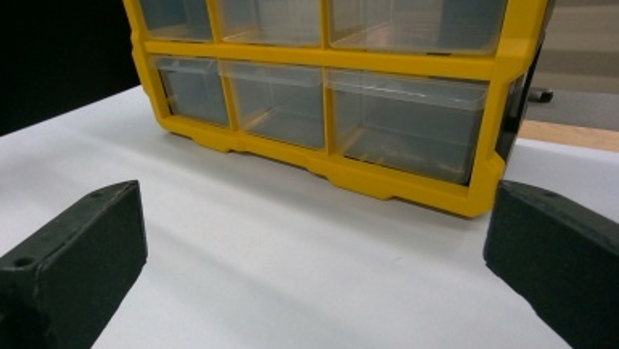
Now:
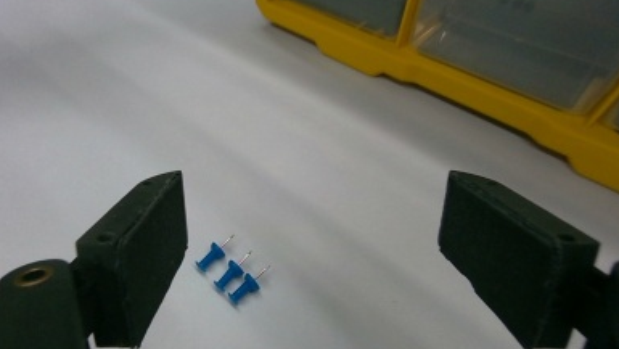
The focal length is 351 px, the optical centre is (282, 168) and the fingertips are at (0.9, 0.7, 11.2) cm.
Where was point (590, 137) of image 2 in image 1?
[331, 162]
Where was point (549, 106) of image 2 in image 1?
[310, 149]
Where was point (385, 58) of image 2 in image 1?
[227, 140]
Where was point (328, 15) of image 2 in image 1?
[198, 120]
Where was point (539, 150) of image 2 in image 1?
[314, 176]
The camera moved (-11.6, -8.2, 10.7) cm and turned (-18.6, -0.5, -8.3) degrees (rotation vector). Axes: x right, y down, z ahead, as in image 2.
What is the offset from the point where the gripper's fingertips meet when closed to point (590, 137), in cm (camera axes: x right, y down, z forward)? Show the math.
Match in image 1: (331, 162)
Lens distortion: small
Without the rotation = (331, 162) rotated by (18.6, 0.5, 8.3) degrees = (346, 52)
Disparity in x = 346 − 590 = -244 px
Pixels from centre = 346 − 282 = 64 px
Depth = (focal length × move right − pixels from centre × move ahead) ÷ disparity = (351 × (-11.6) − 64 × 10.7) ÷ (-244) = (-4071.6 − 684.8) ÷ (-244) = -4756.4 ÷ (-244) = 19.5 cm
Right of the camera ≈ 17.3 cm
Down from the camera ≈ -1.7 cm
Offset = (right, down, depth) − fingertips = (17.3, -1.7, 19.5) − (0.9, 0.7, 11.2) = (16.4, -2.4, 8.3) cm
Between the fingers? no
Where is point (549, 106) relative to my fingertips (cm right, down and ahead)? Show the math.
Match in image 1: (310, 149)
Lens distortion: small
Without the rotation = (310, 149) rotated by (18.6, 0.5, 8.3) degrees = (327, 34)
Disparity in x = 327 − 549 = -222 px
Pixels from centre = 327 − 282 = 45 px
Depth = (focal length × move right − pixels from centre × move ahead) ÷ disparity = (351 × (-11.6) − 45 × 10.7) ÷ (-222) = (-4071.6 − 481.5) ÷ (-222) = -4553.1 ÷ (-222) = 20.5 cm
Right of the camera ≈ 15.8 cm
Down from the camera ≈ -3.6 cm
Offset = (right, down, depth) − fingertips = (15.8, -3.6, 20.5) − (0.9, 0.7, 11.2) = (14.9, -4.3, 9.3) cm
Between the fingers? no
